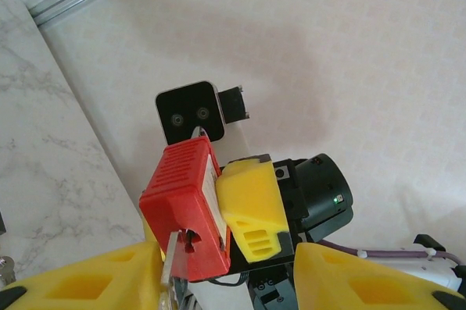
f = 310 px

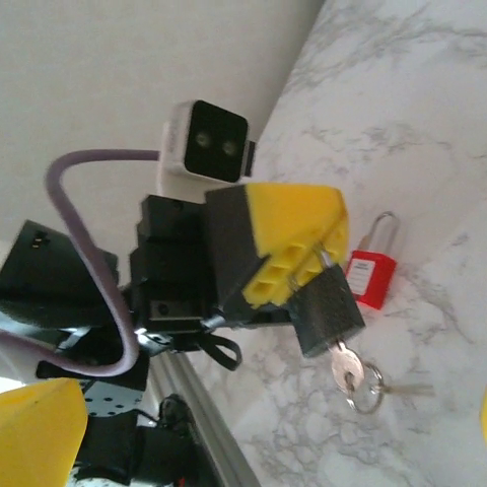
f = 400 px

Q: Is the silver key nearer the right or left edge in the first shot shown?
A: Left.
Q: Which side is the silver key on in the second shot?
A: Right.
